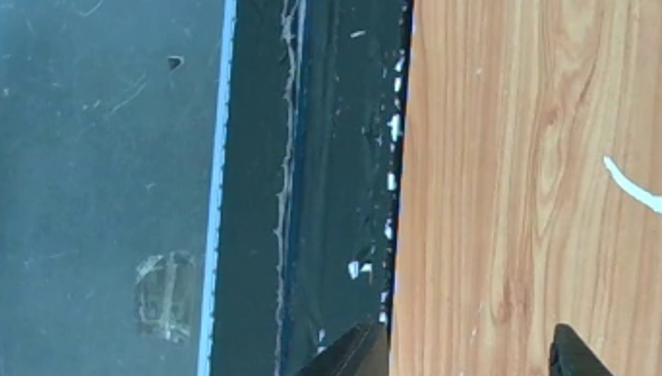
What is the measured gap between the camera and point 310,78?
1.318ft

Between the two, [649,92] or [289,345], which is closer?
[649,92]

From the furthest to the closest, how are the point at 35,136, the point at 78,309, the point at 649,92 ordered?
the point at 35,136, the point at 78,309, the point at 649,92

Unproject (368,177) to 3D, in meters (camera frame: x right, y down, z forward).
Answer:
(0.018, -0.004, 0.366)

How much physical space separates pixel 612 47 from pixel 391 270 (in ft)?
0.427

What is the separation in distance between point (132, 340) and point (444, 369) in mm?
227

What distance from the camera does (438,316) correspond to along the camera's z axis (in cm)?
32.7

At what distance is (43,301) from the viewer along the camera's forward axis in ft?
1.885

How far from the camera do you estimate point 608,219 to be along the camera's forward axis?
27.4 centimetres

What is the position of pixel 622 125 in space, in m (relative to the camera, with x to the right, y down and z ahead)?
(0.100, -0.022, 0.274)

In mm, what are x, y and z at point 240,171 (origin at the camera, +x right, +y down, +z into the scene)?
(-42, -8, 430)

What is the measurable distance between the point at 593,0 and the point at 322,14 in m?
0.147

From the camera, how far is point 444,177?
333 mm

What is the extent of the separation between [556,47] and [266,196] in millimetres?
170

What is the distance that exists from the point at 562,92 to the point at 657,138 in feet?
0.143

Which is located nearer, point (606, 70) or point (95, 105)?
point (606, 70)

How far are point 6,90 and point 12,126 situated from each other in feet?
0.102

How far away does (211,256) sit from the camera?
0.441m

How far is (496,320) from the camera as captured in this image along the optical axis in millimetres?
306

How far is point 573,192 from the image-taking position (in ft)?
0.940

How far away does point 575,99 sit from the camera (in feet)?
0.952

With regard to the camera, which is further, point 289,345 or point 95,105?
point 95,105

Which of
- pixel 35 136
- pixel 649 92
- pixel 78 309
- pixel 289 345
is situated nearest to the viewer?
pixel 649 92
